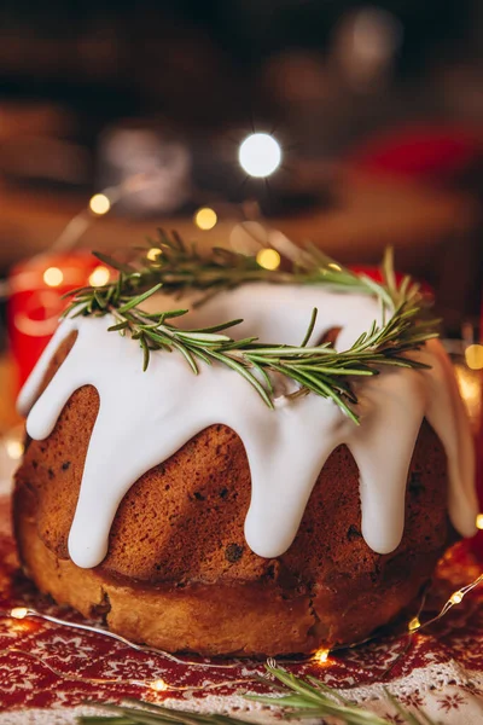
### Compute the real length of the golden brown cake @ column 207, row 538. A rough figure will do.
0.20 m

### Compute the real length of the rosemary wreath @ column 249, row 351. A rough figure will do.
0.18 m

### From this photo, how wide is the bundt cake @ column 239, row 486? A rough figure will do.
0.21 m

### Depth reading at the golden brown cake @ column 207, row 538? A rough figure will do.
0.65 m

